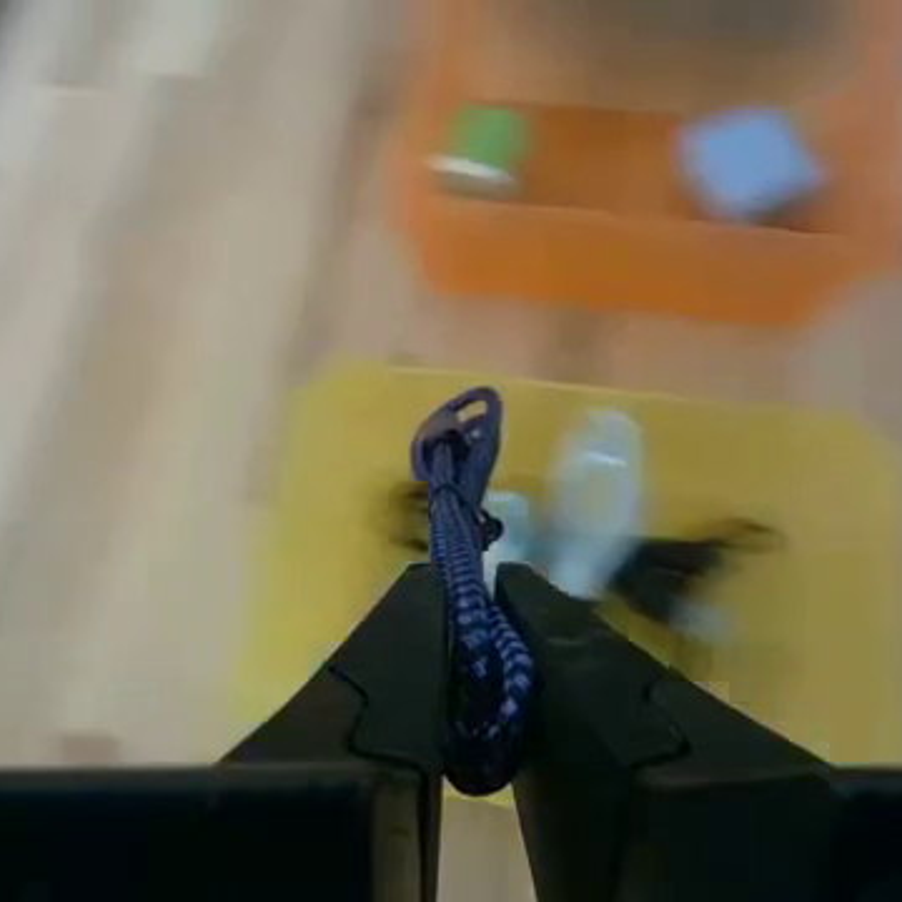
left or right: which way must the small grey-white cube located at [752, 171] shift to be centred horizontally in the frame?
left

Move the orange bin located at [602, 239], not the camera: which way, horizontally, gets it centred in the image?
left

Would the small grey-white cube located at [752, 171] be narrow enough for fingers opened to 3 cm? Yes or no?
no

